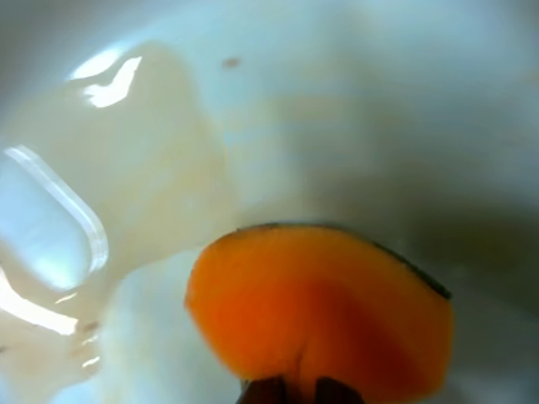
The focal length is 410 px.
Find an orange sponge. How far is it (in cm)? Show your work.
Location: (315, 307)
Endpoints: (310, 397), (327, 227)
Apparent size = √((327 - 310)² + (397 - 227)²) = 171 px
True size ≈ 3.5 cm
Depth = focal length · true size / apparent size = 410 · 3.5 / 171 = 8.4 cm
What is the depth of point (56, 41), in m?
0.078
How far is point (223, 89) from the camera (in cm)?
8.2
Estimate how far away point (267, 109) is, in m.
0.084
